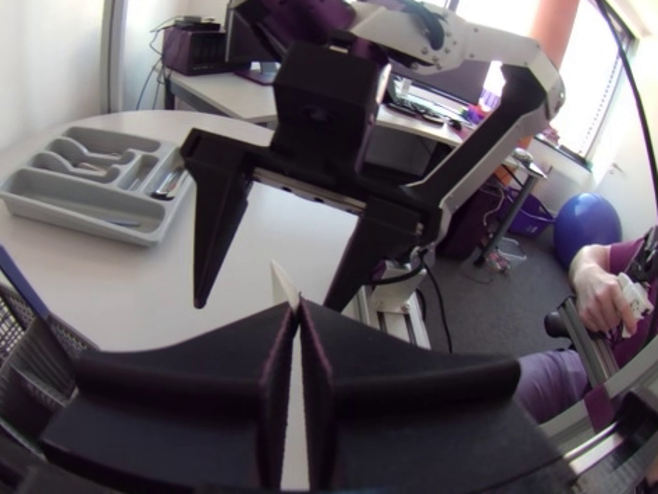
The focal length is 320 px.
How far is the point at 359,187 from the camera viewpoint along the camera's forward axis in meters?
0.170

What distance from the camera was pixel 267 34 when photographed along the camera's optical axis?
152 mm

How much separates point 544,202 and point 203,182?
361.1 cm

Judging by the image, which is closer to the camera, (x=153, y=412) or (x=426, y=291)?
(x=153, y=412)

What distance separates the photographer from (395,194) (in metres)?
0.173

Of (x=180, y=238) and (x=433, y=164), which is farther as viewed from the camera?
(x=433, y=164)

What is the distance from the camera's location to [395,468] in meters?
0.032

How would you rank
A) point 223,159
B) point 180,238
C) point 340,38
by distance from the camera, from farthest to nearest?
point 180,238 → point 223,159 → point 340,38

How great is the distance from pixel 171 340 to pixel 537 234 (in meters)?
3.003

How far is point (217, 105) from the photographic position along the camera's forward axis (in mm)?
922

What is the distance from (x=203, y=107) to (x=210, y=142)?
105.2 cm

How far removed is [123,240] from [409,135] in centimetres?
221.3

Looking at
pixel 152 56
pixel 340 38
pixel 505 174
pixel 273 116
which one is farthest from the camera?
pixel 505 174

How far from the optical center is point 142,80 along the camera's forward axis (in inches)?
46.29

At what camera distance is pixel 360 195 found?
17.4 centimetres

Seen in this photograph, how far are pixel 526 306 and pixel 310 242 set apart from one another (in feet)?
6.023

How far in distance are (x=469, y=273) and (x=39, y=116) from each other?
7.195 ft

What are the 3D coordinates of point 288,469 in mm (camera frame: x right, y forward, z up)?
(-34, 265, -231)

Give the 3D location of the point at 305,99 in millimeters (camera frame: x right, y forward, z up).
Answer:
(-9, 126, 64)

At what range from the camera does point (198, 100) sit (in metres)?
1.031

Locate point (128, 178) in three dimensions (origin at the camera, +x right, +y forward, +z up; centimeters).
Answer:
(-35.4, 46.9, 11.8)

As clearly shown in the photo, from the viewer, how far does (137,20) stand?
934 mm

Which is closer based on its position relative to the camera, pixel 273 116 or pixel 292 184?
pixel 292 184
